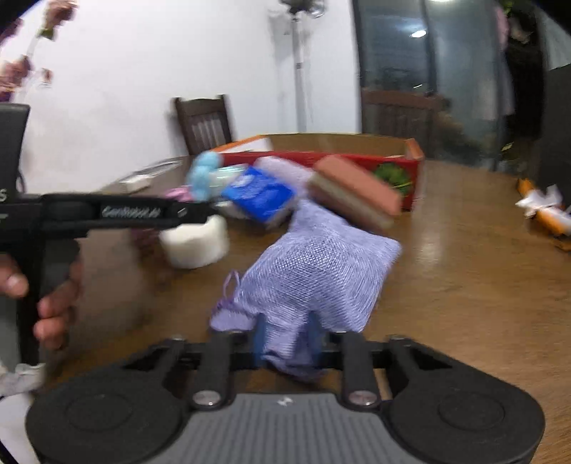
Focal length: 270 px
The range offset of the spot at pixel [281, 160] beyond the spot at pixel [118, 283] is 93 millimeters.
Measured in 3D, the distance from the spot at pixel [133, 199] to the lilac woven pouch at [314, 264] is 108 millimeters.
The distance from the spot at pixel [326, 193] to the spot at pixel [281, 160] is 90 millimeters.
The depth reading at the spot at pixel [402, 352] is 79 millimeters.
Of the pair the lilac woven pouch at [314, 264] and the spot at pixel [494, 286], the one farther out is the spot at pixel [494, 286].
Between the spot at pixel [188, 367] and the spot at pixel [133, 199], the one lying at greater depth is the spot at pixel [133, 199].
